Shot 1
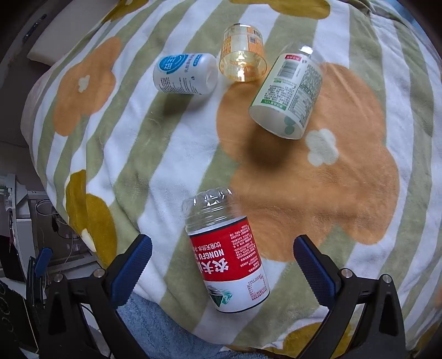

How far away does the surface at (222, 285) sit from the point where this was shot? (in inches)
4.9 inches
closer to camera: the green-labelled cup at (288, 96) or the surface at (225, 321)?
The green-labelled cup at (288, 96)
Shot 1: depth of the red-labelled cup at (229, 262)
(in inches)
4.9 inches
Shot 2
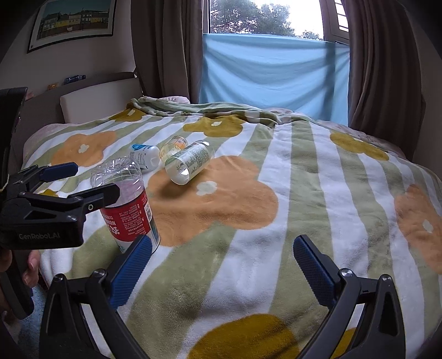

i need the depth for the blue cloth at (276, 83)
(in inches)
37.1 inches
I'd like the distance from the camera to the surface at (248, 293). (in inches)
6.0 inches
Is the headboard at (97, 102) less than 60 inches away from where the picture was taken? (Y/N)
Y
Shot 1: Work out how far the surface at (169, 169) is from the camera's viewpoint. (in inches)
7.7 inches
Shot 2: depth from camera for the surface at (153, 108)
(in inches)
32.8 inches
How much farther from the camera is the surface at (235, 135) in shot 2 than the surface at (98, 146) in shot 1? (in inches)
12.6 inches
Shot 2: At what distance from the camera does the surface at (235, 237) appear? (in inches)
8.8 inches
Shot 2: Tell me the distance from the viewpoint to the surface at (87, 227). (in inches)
8.7 inches
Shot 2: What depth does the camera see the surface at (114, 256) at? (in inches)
7.7 inches
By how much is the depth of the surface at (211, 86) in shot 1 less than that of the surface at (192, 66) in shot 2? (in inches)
29.9 inches
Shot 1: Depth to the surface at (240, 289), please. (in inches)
4.8 inches
